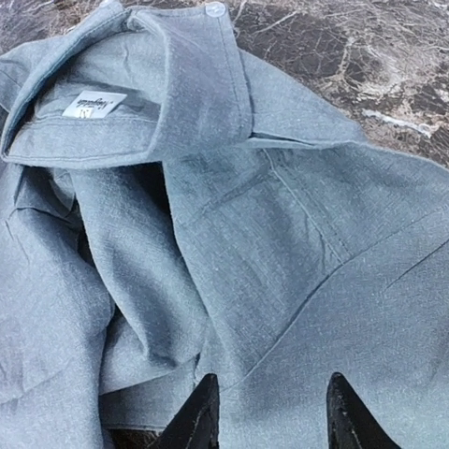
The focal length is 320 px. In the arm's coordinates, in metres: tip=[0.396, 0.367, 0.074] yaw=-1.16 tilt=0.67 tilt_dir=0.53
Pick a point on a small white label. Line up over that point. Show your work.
Small white label: pixel (92, 105)
Spot straight below the gripper: (283, 359)
Error right in the picture: about -0.098 m
Error up in the picture: about 0.125 m
Picture right, in the arm's axes = (cos(yaw), sin(yaw)) = (cos(-1.16), sin(-1.16)) = (0.399, -0.917)
Picture up, in the arm's axes = (-sin(yaw), cos(yaw)) = (0.917, 0.399)
Move = error right * picture right + error up * picture up = -0.098 * (0.399, -0.917) + 0.125 * (0.917, 0.399) = (0.076, 0.140) m
Goal = tip + move = (0.396, 0.367) + (0.076, 0.140) = (0.472, 0.507) m
Length of the move = sqrt(0.076^2 + 0.140^2) = 0.159 m
Lined up before the move (within 0.02 m)? 0.159 >= 0.02, so no
